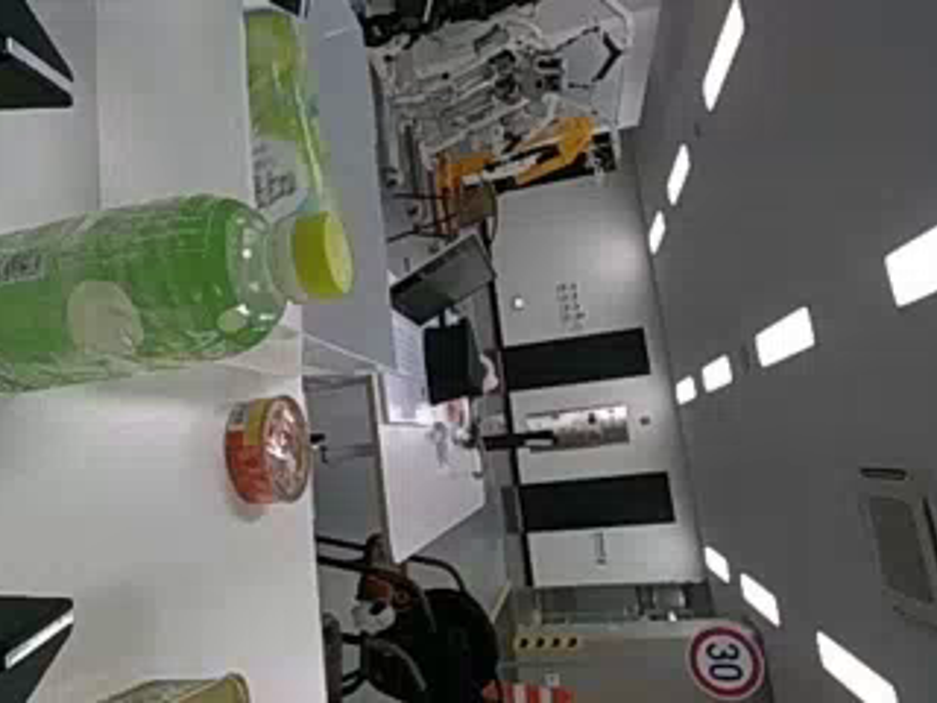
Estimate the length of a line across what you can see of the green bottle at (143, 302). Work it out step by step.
True size ≈ 5.8 cm
Edge pixels: (126, 210), (157, 371)
Size in the image = √((157 - 126)² + (371 - 210)²) = 164 px
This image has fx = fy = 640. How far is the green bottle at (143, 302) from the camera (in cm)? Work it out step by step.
Depth = focal length · true size / size in the image = 640 · 5.8 / 164 = 22.6 cm
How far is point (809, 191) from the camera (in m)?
4.083
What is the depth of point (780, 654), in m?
5.730
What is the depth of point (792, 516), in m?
5.031
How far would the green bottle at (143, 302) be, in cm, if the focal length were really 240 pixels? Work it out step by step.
Depth = focal length · true size / size in the image = 240 · 5.8 / 164 = 8.5 cm
